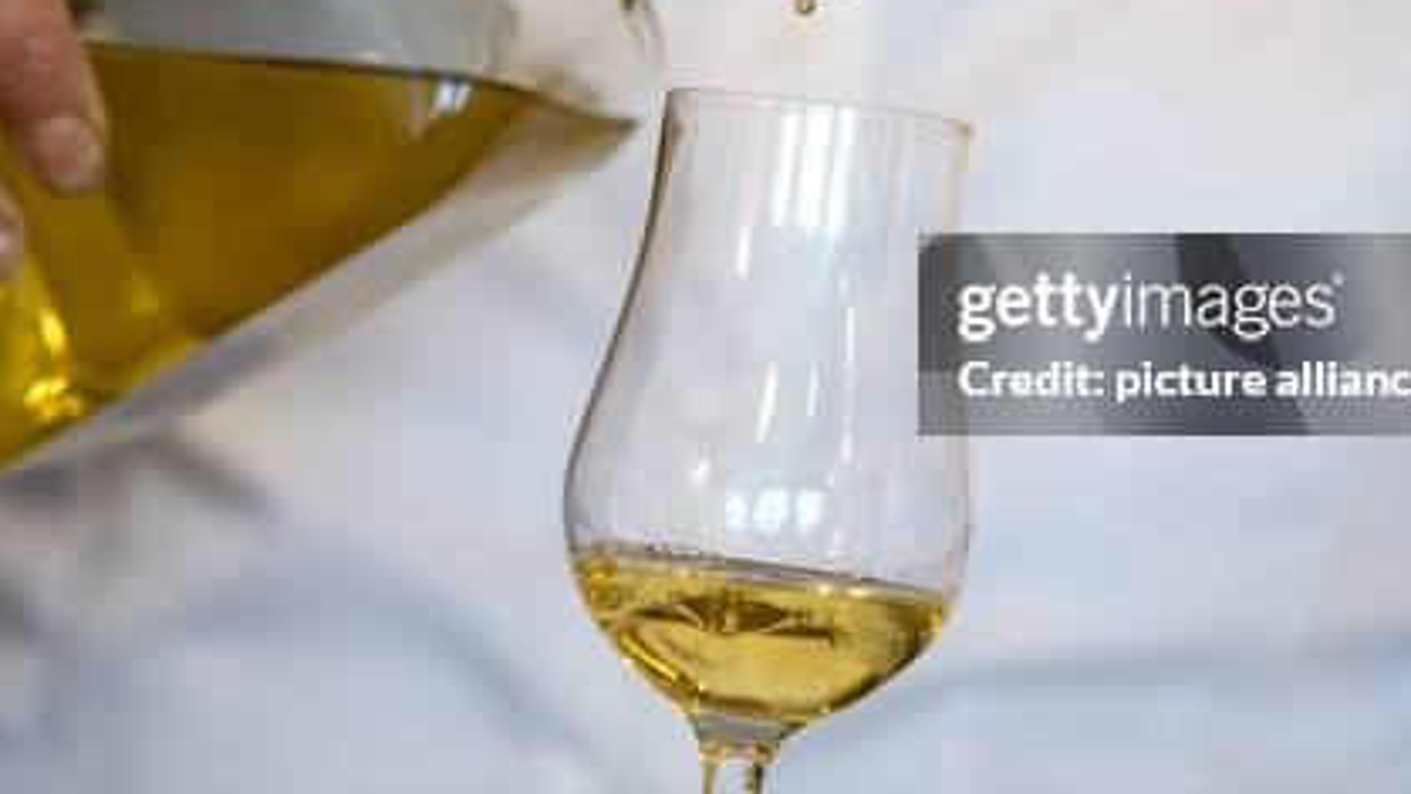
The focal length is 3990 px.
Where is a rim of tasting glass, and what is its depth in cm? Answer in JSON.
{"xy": [818, 106], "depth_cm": 57.1}
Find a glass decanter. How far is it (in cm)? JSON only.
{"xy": [369, 32], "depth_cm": 63.8}
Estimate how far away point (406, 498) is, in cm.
88.8
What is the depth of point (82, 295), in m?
0.65
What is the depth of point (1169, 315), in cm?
62.8
